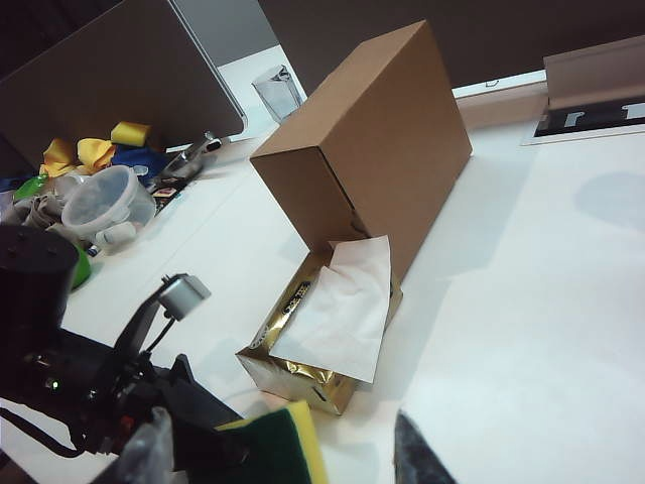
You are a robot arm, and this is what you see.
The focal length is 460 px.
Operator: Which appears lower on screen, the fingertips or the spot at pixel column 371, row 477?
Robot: the spot at pixel column 371, row 477
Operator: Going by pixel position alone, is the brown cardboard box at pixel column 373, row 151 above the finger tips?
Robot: yes
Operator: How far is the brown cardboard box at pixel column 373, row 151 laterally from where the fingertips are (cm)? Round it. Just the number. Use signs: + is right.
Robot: 4
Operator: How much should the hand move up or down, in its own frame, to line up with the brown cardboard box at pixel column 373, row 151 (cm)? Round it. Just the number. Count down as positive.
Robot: 7
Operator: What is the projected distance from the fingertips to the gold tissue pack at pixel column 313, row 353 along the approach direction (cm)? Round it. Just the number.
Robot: 21
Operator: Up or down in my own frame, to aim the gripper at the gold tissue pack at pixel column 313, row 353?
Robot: down
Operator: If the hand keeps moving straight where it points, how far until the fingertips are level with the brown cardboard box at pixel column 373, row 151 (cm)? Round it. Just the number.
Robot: 34
